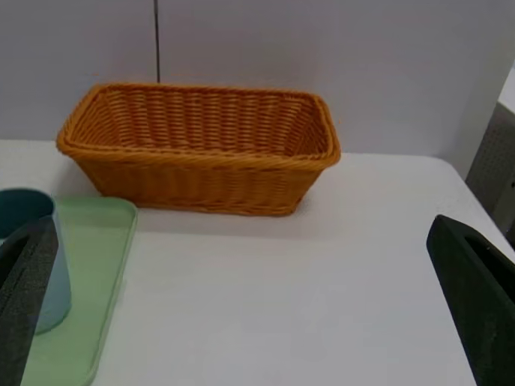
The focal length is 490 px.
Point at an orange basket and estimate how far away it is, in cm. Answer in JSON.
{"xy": [210, 138], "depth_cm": 63.5}
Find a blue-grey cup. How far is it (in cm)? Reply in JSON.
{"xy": [6, 209], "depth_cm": 38.9}
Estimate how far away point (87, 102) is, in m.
0.573
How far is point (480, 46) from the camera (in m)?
0.580
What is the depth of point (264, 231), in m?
0.525
